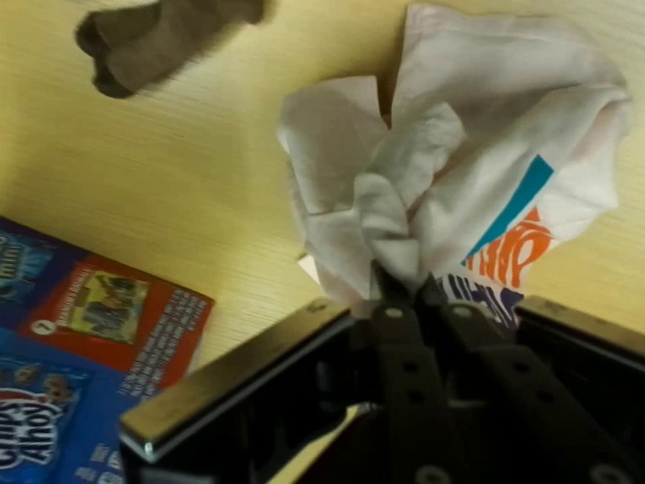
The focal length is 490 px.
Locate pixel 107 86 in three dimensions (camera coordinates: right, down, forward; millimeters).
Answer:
(-138, -100, 316)

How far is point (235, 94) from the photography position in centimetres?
35.2

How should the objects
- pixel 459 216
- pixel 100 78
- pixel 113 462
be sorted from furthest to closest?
pixel 100 78 > pixel 459 216 > pixel 113 462

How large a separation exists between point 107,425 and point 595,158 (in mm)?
333

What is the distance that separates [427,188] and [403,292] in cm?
4.7

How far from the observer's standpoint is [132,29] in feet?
1.02

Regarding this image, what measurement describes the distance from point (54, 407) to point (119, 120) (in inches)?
8.02

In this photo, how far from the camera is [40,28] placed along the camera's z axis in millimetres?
341

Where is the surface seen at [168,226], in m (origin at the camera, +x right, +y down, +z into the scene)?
(-0.127, -0.013, 0.408)

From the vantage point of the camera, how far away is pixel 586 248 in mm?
391

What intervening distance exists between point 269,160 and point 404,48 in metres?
0.13

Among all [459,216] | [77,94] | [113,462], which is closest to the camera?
[113,462]

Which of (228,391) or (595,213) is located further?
(595,213)

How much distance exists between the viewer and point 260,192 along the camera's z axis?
387 mm

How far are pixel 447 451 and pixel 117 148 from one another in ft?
1.21

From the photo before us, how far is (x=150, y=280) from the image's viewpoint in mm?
421

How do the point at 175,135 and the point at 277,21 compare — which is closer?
the point at 277,21

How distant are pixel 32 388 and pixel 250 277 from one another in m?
0.18

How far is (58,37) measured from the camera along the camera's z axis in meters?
0.34

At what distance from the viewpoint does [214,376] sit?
0.330ft

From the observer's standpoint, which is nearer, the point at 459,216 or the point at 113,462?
the point at 113,462

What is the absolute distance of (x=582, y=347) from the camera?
0.367 feet

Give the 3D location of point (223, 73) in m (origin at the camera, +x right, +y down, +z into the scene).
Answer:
(-0.069, -0.118, 0.346)
